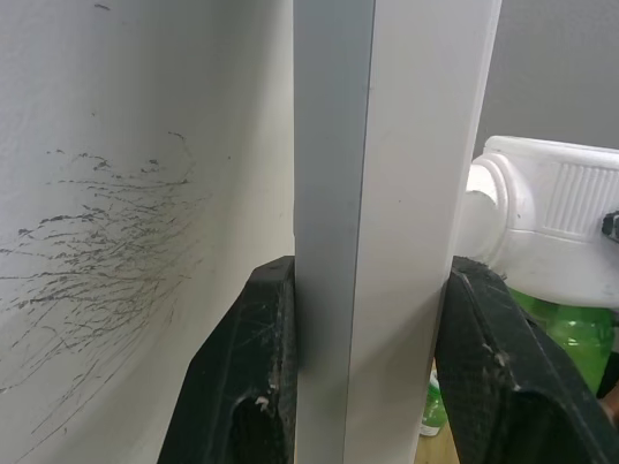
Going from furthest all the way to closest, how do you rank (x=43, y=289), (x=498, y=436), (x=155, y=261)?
(x=155, y=261) > (x=43, y=289) > (x=498, y=436)

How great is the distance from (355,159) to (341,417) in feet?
0.169

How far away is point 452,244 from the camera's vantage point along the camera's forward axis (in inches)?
3.06

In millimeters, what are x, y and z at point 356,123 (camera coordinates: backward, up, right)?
(-68, 16, 7)

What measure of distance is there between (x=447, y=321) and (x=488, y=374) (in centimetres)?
1.8

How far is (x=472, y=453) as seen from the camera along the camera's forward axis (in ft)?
0.225

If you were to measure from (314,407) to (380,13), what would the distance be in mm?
73

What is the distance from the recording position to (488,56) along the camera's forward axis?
69 millimetres

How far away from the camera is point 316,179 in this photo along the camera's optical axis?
0.244 ft

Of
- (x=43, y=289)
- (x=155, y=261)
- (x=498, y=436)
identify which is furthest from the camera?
(x=155, y=261)

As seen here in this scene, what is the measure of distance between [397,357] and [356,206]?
0.032 metres

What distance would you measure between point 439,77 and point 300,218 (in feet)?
0.104

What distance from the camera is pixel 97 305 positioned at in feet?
0.354

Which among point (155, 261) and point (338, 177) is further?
point (155, 261)

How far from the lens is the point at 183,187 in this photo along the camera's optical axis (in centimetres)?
13.1

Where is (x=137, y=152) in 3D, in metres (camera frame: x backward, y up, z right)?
(-0.107, 0.019, -0.040)

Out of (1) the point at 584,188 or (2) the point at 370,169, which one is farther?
(1) the point at 584,188

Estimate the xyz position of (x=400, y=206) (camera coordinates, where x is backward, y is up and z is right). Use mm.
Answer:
(-72, 4, 14)

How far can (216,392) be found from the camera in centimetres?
6.3

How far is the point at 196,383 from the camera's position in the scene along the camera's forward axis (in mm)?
65

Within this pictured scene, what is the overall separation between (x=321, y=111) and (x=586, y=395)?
0.056 metres

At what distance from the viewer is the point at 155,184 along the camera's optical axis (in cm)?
11.7

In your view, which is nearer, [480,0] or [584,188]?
[480,0]
